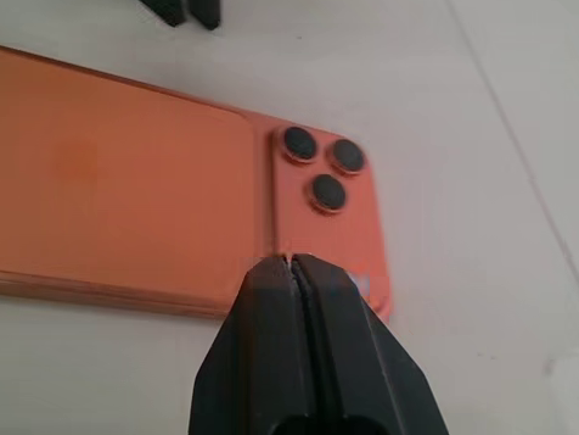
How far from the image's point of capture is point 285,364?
6.2 centimetres

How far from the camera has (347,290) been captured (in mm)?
77

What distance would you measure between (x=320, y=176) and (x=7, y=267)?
4.03 inches

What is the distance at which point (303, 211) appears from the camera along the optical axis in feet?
0.537

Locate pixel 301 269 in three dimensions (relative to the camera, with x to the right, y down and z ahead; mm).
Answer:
(2, 9, 85)

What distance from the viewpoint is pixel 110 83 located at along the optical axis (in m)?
0.155

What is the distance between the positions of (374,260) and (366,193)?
0.027 meters

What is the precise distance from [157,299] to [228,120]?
0.072 metres

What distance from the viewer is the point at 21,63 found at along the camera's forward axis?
0.476 feet

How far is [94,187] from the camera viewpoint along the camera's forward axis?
0.448 feet

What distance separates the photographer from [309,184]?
0.168 m

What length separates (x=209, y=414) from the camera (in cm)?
5.9

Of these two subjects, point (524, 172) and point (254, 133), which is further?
point (524, 172)

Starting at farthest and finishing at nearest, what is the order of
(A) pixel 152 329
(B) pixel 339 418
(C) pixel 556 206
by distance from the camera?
(C) pixel 556 206, (A) pixel 152 329, (B) pixel 339 418

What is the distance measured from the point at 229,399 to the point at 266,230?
3.85 inches

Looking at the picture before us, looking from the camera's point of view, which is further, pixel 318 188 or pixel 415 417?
pixel 318 188

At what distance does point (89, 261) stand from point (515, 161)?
214mm

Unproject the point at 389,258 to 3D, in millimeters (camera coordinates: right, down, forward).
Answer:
(38, 16, 187)

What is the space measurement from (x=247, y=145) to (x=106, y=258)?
6.6cm

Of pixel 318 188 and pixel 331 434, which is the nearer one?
pixel 331 434

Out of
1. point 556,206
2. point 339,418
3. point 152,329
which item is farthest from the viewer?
point 556,206

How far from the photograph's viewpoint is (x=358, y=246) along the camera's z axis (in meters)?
0.167

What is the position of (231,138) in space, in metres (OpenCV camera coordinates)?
(-0.020, -0.027, 0.168)
